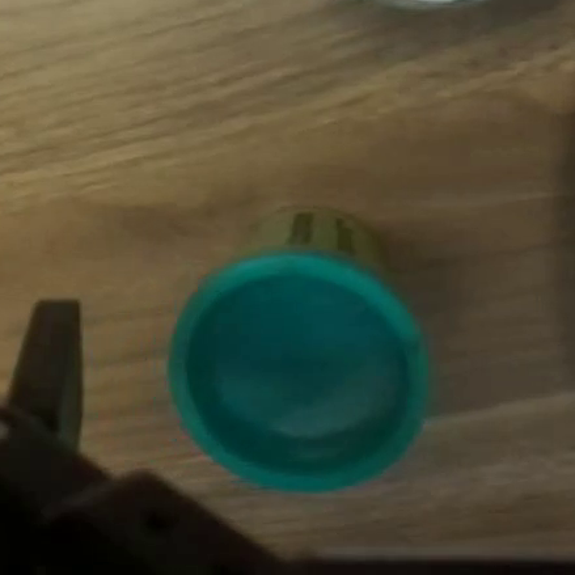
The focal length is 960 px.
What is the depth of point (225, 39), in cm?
22.5
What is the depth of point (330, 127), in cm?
22.6
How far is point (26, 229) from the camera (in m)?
0.25
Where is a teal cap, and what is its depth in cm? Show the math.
Location: (297, 359)
Endpoints: (168, 371), (428, 371)
Size in pixels = 428 − 168 = 260 px
Physical size ≈ 5.1 cm
Depth = focal length × physical size / size in pixels = 960 × 5.1 / 260 = 18.8 cm
